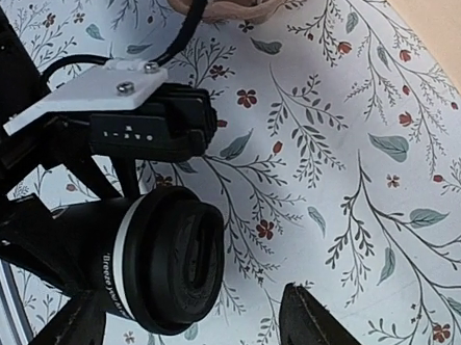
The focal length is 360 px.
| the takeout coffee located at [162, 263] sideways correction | 12 millimetres to the left. |
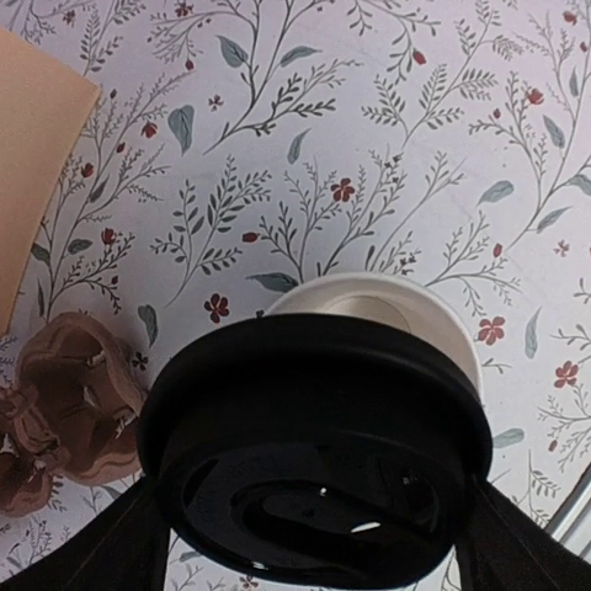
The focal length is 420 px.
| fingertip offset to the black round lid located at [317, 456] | 1 millimetre to the right, 28 millimetres up, 9 millimetres back. |
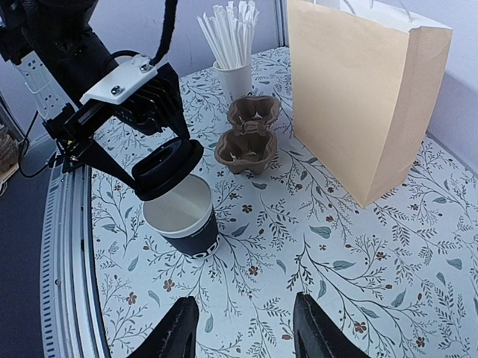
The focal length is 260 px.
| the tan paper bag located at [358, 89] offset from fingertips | 141 millimetres to the right, 67 millimetres up, 227 millimetres forward. |
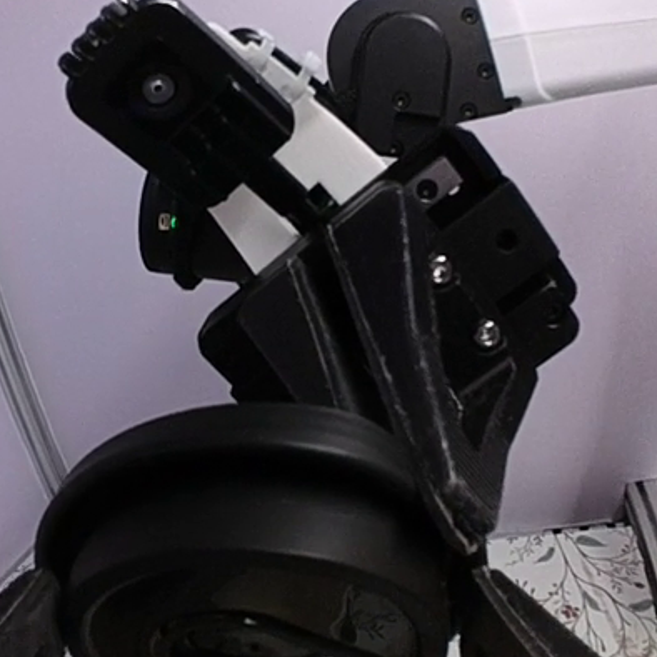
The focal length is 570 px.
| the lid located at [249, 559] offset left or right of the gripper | 2 millimetres to the left. |
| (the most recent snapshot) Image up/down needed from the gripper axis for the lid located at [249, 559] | Up. |
